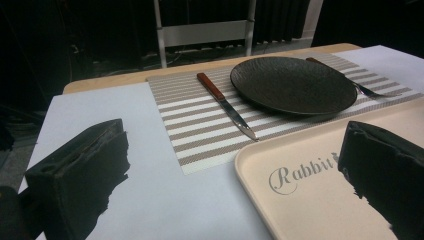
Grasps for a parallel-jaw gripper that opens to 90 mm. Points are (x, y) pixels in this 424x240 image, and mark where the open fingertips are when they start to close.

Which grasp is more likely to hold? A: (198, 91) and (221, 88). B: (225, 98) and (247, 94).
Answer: A

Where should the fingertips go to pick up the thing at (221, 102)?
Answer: [[204, 95], [223, 91]]

